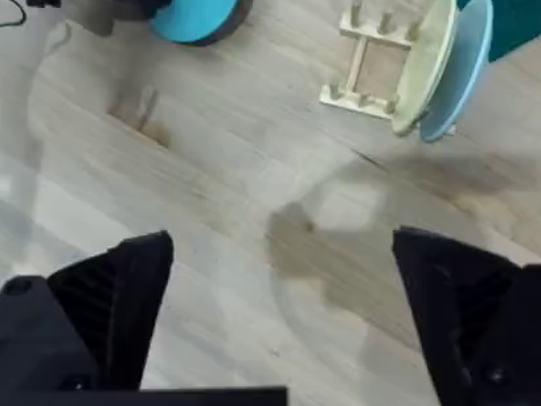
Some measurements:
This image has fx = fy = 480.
Tell me the distance between the surface at x=331, y=28 and the surface at x=228, y=233. (Unit: cm) A rough figure will do.
22 centimeters.
So how far away from us is the surface at x=447, y=230 in this picture in cm? A rough figure will do.
45 centimeters.
What's the distance from my viewpoint to the surface at x=54, y=245 in cm? A rough figure will do.
51 centimeters.
Tell me the distance between the camera and the surface at x=60, y=185. (Unit: cm) A rough figure will do.
50 centimeters.
If I'm looking through this camera, how far away is the surface at x=113, y=180 in cm? A rough figure will do.
50 centimeters.
